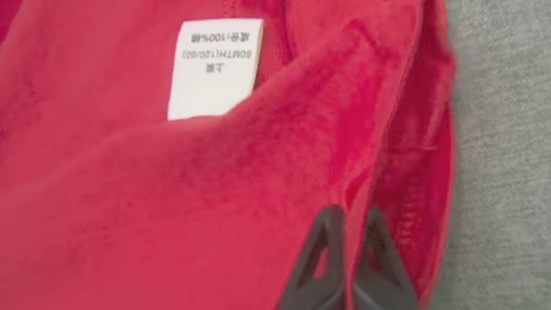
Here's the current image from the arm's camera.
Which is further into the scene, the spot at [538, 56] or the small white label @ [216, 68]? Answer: the small white label @ [216, 68]
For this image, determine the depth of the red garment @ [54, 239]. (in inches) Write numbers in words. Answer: six inches
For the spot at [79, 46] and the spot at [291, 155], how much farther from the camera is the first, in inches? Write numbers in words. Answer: three inches
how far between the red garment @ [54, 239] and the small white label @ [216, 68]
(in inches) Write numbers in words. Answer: three inches
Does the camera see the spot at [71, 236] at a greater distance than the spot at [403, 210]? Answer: yes
